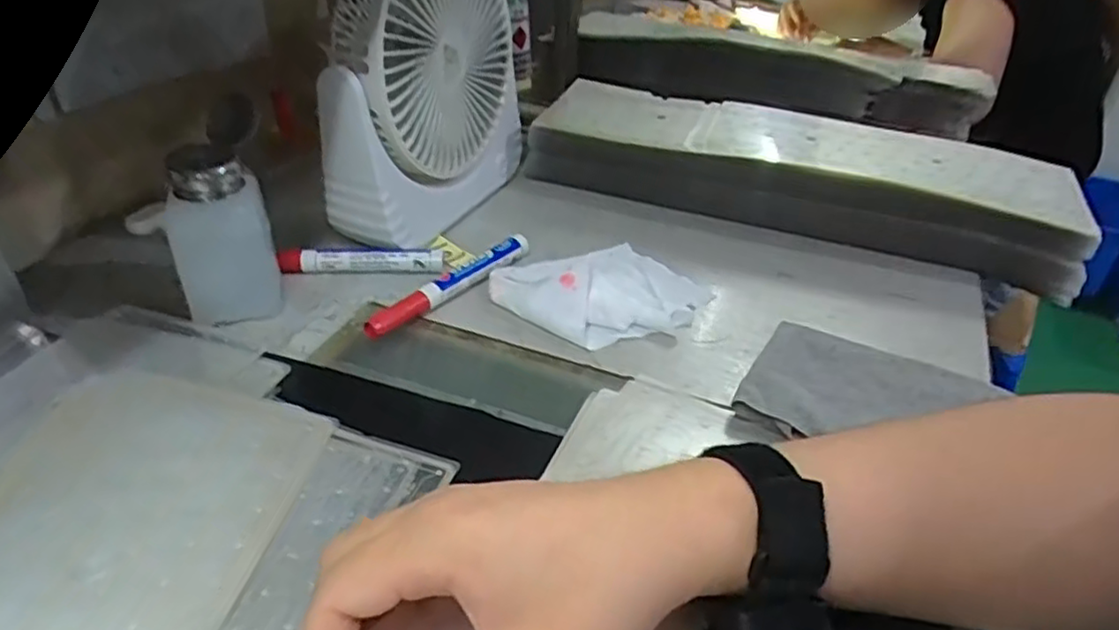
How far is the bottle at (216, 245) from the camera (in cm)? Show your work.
Edges: (199, 144), (236, 322)
Actual size parallel to the image plane ≈ 11.0 cm
Size in pixels = √((236 - 199)² + (322 - 144)²) = 182 px
Focal length ≈ 700 px
Distance from the camera = focal length · actual size / size in pixels = 700 · 11.0 / 182 = 42.3 cm
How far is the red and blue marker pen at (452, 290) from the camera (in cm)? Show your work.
Edges: (365, 333), (526, 241)
Actual size parallel to the image plane ≈ 12.5 cm
Size in pixels = √((526 - 365)² + (333 - 241)²) = 185 px
Distance from the camera = focal length · actual size / size in pixels = 700 · 12.5 / 185 = 47.3 cm
